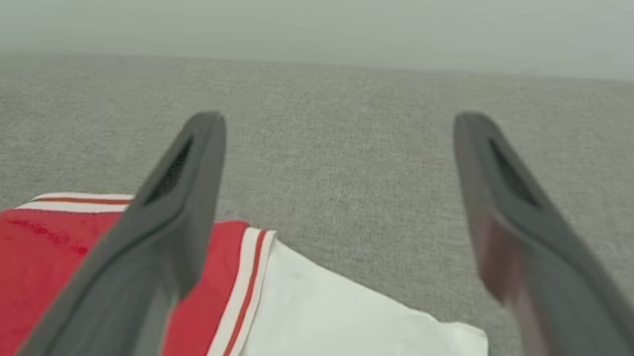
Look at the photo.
Which is farther away in this picture, the point at column 498, row 62 or the point at column 19, row 243?

point at column 498, row 62

Quick one: depth of the point at column 396, row 180? Give it in cm. A rough figure will do. Just the number.

36

what depth is the point at column 20, row 229 at
Give it in cm. A rough figure will do. Just the number.

32

